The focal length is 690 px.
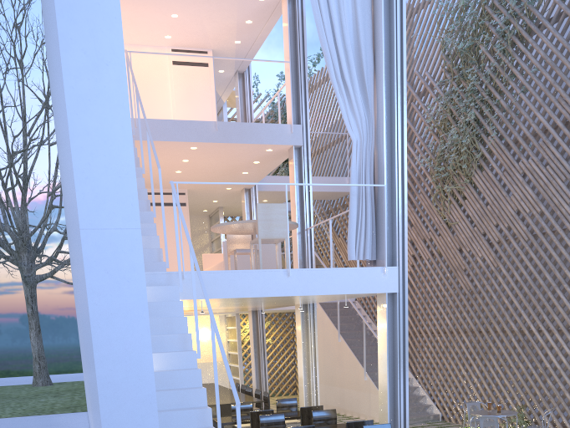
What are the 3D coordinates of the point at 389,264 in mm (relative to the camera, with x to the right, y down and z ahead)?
(695, 316, 4775)

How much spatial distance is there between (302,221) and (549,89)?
221cm

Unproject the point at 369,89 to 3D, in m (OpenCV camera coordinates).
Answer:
(0.54, -0.72, 4.95)

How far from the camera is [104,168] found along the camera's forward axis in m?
2.40

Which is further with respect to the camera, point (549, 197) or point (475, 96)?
point (475, 96)

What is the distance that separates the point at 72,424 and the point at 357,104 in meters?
5.36

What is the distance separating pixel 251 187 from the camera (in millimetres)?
8386

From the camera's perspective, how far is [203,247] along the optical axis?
10.1 metres

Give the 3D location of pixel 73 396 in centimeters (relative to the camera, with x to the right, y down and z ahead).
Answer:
(-370, 299, 1182)

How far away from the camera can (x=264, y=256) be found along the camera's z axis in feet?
19.9

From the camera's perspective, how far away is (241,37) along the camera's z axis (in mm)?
7678

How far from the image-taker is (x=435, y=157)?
24.2ft

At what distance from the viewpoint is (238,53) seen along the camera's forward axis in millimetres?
8085

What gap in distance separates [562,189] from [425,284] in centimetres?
192

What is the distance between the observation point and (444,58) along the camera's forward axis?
738 centimetres

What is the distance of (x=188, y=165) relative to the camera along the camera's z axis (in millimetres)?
7165

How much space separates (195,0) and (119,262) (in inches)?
192

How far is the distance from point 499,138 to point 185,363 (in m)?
4.03

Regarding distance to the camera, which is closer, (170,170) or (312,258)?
(312,258)

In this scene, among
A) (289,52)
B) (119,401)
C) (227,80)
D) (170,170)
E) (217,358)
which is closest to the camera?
(119,401)

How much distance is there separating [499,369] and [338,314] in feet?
7.18

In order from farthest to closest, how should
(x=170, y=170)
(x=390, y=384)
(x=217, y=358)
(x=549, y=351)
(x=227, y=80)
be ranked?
(x=227, y=80), (x=170, y=170), (x=217, y=358), (x=549, y=351), (x=390, y=384)

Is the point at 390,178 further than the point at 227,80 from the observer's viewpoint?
No
